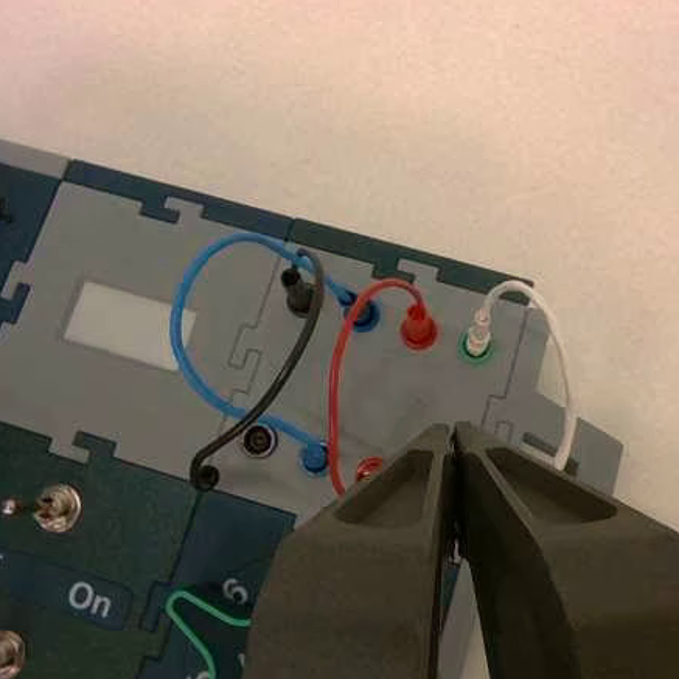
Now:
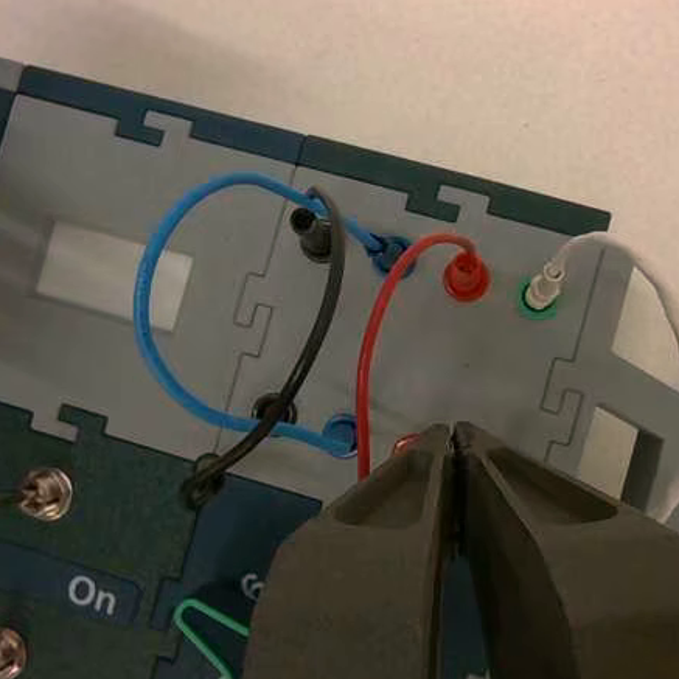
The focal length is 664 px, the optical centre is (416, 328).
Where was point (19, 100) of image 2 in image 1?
[64, 185]
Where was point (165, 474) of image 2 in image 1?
[163, 492]
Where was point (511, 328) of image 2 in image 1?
[455, 371]
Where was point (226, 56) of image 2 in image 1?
[227, 160]
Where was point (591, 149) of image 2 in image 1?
[528, 241]
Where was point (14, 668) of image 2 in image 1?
[13, 668]
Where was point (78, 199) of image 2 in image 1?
[105, 264]
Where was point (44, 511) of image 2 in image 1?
[53, 523]
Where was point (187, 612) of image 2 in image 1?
[177, 603]
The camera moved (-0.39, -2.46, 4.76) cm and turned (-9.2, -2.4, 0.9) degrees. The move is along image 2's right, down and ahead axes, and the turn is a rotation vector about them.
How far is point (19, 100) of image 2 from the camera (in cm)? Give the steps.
Same point in image 1: (64, 185)
Lens distortion: small
Without the rotation = (64, 185) rotated by (9.2, 2.4, -0.9) degrees = (80, 79)
Parallax in x = 80 - 19 = 61 px
Pixels from centre = 80 - 416 = -336 px
Depth = (focal length · move right - pixels from centre · move ahead) / parallax = (664 · (-0.39) - (-336) · 4.76) / 61 = (-258.96 - (-1599.36)) / 61 = 1340.4 / 61 = 22.0 cm
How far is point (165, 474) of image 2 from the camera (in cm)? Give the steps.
Same point in image 1: (163, 492)
Lens distortion: small
Without the rotation = (163, 492) rotated by (9.2, 2.4, -0.9) degrees = (202, 384)
Parallax in y = 384 - 474 = -90 px
Pixels from centre = 384 - 328 = 56 px
Depth = (focal length · move down - pixels from centre · move ahead) / parallax = (664 · (-2.46) - 56 · 4.76) / (-90) = (-1633.44 - 266.56) / (-90) = -1900 / (-90) = 21.1 cm
